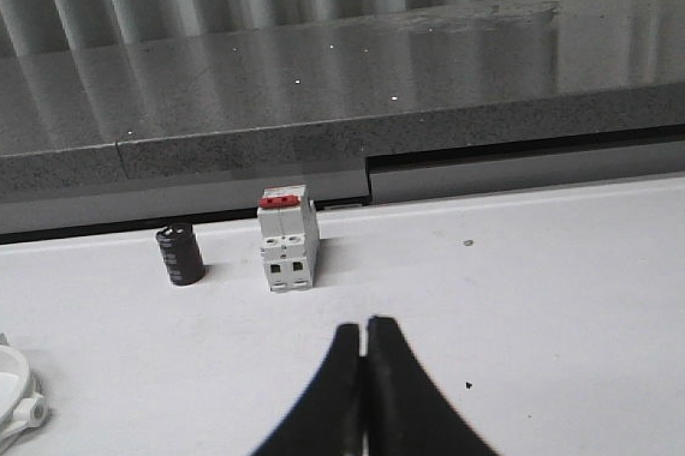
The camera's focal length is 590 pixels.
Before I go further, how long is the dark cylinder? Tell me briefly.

Around 5.3 cm, longest side.

